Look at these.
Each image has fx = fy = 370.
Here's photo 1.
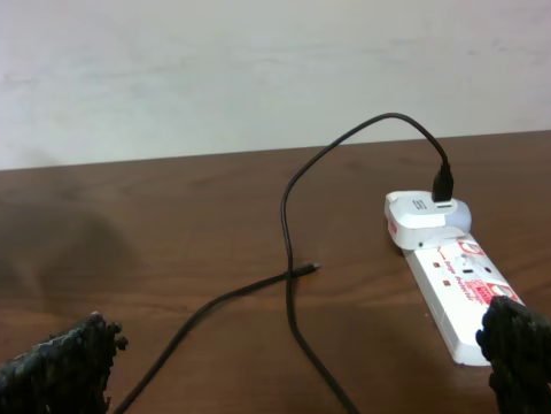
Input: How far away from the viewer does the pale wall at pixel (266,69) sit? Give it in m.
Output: Along the camera's viewing axis, the pale wall at pixel (266,69) is 0.551 metres out.
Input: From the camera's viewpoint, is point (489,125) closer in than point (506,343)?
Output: no
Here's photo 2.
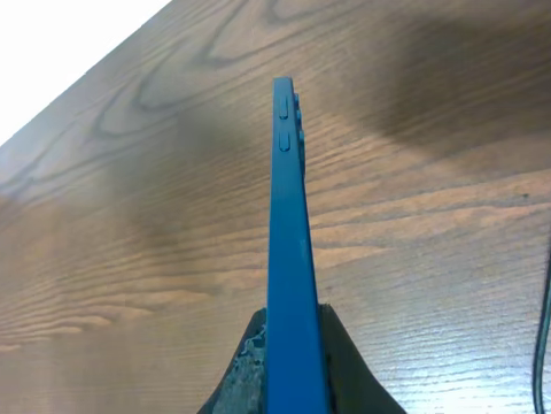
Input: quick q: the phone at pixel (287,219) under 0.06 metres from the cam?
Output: no
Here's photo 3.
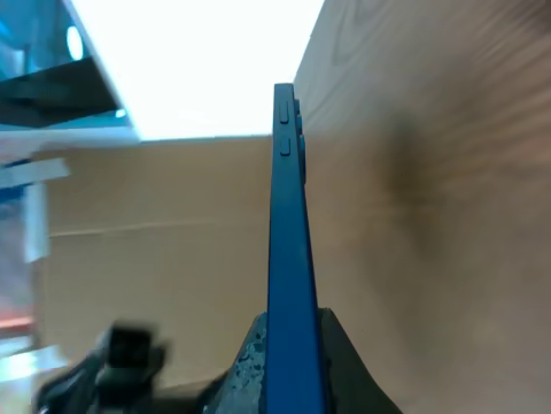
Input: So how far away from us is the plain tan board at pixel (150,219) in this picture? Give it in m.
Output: Relative to the camera, the plain tan board at pixel (150,219) sits at a depth of 0.898 metres.
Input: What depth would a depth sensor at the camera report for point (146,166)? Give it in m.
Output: Along the camera's viewing axis, point (146,166) is 0.922 metres out.
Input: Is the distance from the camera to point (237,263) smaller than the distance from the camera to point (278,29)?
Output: no
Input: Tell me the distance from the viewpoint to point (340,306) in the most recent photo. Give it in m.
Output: Along the camera's viewing axis, point (340,306) in the most recent photo is 0.588 metres out.
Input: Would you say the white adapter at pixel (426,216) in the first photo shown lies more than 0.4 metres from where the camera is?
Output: no
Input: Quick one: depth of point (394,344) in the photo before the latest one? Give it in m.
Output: Point (394,344) in the photo before the latest one lies at roughly 0.266 metres from the camera.
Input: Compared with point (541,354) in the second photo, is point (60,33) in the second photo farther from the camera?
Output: yes
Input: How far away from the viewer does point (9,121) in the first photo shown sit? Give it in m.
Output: Point (9,121) in the first photo shown lies at roughly 0.598 metres from the camera.
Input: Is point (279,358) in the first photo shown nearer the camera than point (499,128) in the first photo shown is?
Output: yes
